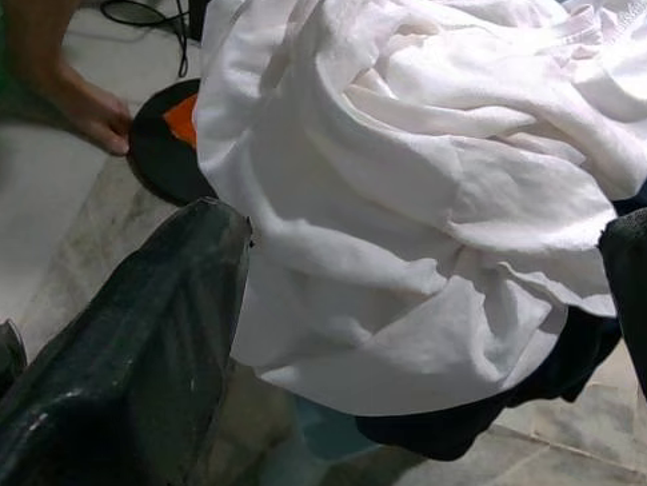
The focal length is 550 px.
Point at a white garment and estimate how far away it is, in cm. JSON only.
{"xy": [423, 156], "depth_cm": 25.0}
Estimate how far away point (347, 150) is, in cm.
24.6
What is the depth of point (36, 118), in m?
0.978
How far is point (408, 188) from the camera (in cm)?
24.3
